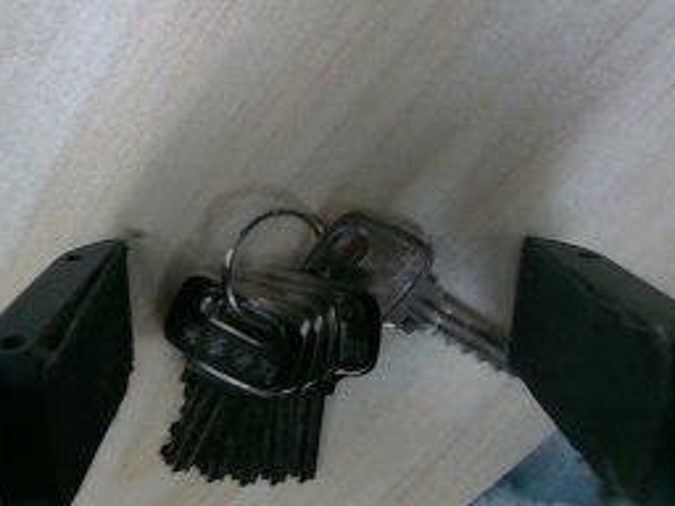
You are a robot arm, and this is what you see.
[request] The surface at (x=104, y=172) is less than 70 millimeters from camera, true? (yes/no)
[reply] No
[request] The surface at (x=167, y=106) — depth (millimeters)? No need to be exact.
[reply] Depth: 91 millimeters.
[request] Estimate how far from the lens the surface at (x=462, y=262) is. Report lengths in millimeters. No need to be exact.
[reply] Estimated at 108 millimeters.
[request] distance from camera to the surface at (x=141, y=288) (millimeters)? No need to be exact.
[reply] Roughly 105 millimeters.
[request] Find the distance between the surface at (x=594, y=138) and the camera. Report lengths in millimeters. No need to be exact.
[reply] It's about 100 millimeters away.
